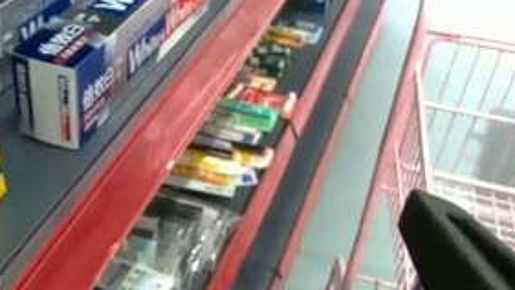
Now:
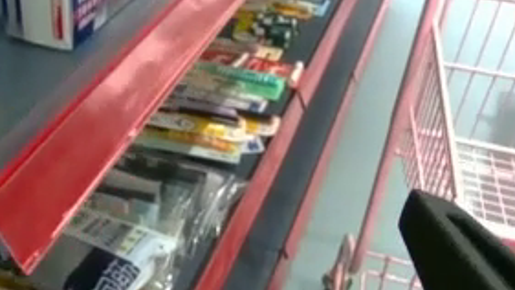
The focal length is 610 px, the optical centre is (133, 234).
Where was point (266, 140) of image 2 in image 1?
[260, 172]
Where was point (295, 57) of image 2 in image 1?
[289, 88]
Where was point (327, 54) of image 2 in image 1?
[319, 81]
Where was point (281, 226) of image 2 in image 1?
[276, 246]
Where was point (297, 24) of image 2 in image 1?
[291, 53]
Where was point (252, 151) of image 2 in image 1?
[246, 183]
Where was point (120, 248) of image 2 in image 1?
[120, 288]
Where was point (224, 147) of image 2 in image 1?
[219, 181]
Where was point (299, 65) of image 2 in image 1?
[292, 95]
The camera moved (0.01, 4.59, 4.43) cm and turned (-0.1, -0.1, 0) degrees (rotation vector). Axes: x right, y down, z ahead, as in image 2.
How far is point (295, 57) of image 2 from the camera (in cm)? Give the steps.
Same point in image 1: (289, 88)
Lens distortion: small
Corrected for the turn = (289, 88) rotated by (0.1, 0.1, 0) degrees = (290, 87)
Parallax in y = 87 − 57 = 30 px
Pixels from centre = 87 − 234 = -147 px
Depth = (focal length × move down − pixels from centre × move ahead) / parallax = (610 × 4.59 − (-147) × 4.43) / 30 = (2799.9 − (-651.21)) / 30 = 3451.11 / 30 = 115.0 cm
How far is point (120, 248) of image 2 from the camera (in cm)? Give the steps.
Same point in image 1: (120, 288)
Lens distortion: small
Corrected for the turn = (120, 288) rotated by (0.1, 0.1, 0) degrees = (121, 287)
Parallax in y = 287 − 248 = 39 px
Pixels from centre = 287 − 234 = 53 px
Depth = (focal length × move down − pixels from centre × move ahead) / parallax = (610 × 4.59 − 53 × 4.43) / 39 = (2799.9 − 234.79) / 39 = 2565.11 / 39 = 65.8 cm
